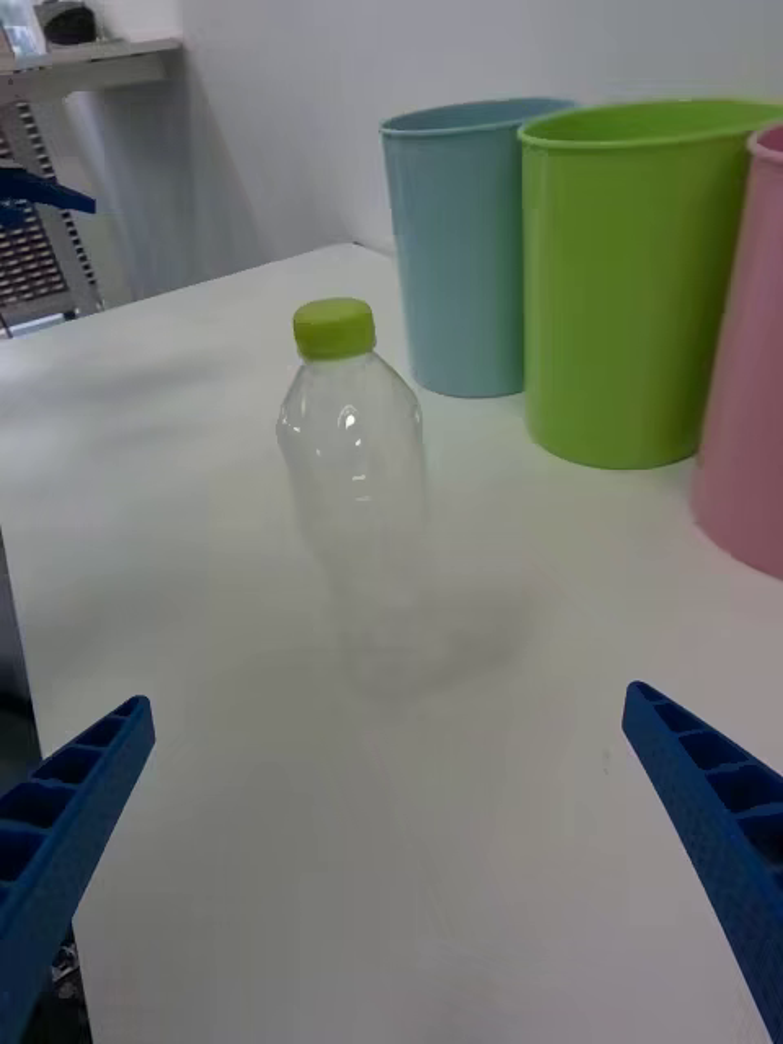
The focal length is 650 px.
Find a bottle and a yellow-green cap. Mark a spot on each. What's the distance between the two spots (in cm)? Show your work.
Bottle: at (349, 441), depth ≈ 25.4 cm
Yellow-green cap: at (330, 328), depth ≈ 23.8 cm
Difference across the image ≈ 4.0 cm
Depth difference = 25.4 − 23.8 = 1.6 cm
Total distance = √(difference across the image² + depth difference²) = √(4.0² + 1.6²) = 4.3 cm
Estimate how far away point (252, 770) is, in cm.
31.9
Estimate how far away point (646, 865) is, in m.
0.264
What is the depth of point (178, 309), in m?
0.891
